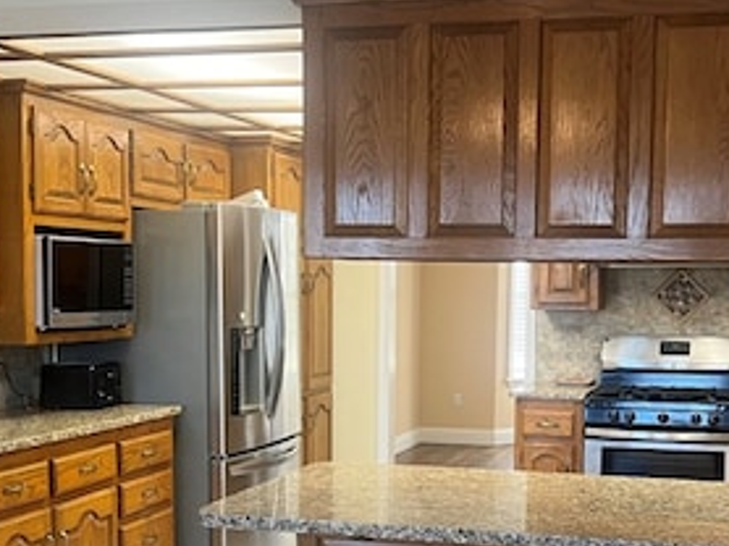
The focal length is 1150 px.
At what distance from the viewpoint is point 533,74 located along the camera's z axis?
2.89 m

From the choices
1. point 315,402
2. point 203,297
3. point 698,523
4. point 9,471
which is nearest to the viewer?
point 698,523

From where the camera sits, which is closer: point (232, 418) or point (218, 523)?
point (218, 523)

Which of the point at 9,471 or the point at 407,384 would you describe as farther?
the point at 407,384

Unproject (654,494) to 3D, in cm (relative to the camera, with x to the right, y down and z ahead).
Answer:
(78, 60, 301)

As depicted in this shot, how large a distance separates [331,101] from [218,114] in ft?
7.51

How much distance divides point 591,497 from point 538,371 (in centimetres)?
311

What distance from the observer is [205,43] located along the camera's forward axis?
3.80 meters

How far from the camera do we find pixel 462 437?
411 inches

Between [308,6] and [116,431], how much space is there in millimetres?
2308

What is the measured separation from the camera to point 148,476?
16.1 ft

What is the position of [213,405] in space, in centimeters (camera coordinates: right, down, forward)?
(-66, 59, 513)

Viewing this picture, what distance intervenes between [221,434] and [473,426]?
560 cm

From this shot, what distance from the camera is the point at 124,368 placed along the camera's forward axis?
17.2 feet

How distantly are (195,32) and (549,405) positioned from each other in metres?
2.87

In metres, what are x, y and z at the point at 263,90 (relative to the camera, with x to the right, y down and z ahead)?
(-0.38, -0.70, 4.64)

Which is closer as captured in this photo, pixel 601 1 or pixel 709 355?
pixel 601 1

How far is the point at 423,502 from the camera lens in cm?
293

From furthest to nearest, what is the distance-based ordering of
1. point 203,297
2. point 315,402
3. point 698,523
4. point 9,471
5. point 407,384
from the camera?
point 407,384
point 315,402
point 203,297
point 9,471
point 698,523

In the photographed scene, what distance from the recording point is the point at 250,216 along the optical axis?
17.4ft

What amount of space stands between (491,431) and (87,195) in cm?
613

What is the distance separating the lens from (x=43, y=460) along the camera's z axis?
4.23 m

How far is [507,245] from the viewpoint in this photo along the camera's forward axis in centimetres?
291
